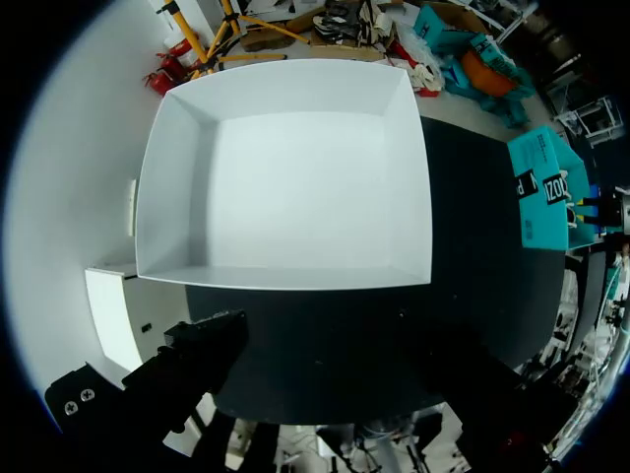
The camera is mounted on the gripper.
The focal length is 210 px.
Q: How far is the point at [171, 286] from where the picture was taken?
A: about 0.923 metres
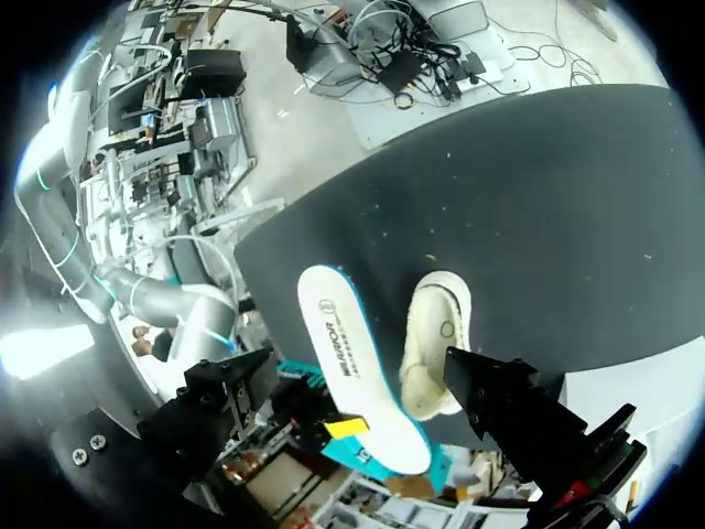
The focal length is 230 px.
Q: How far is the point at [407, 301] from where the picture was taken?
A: about 0.358 metres
